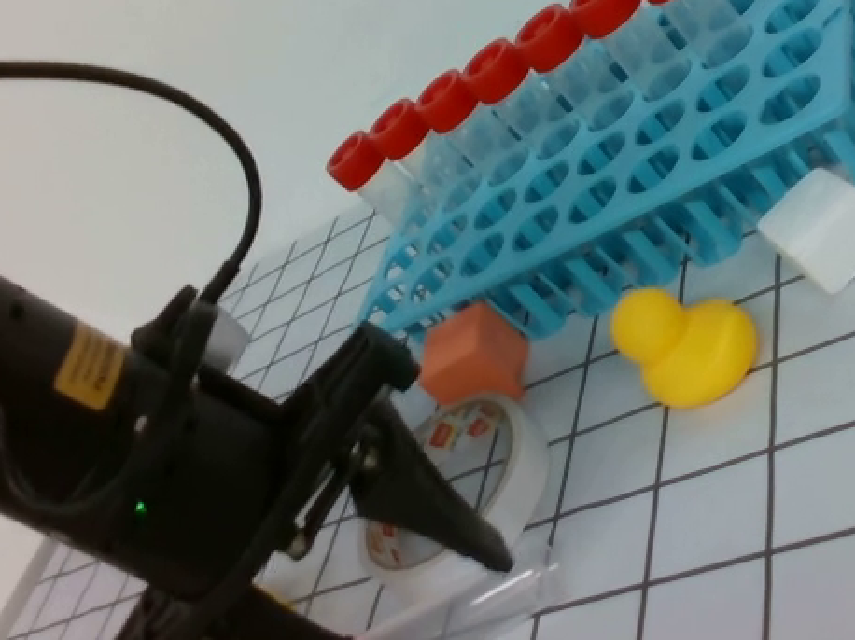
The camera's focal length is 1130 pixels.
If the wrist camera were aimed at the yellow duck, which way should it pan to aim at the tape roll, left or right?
left
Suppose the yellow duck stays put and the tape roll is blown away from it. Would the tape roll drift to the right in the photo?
no
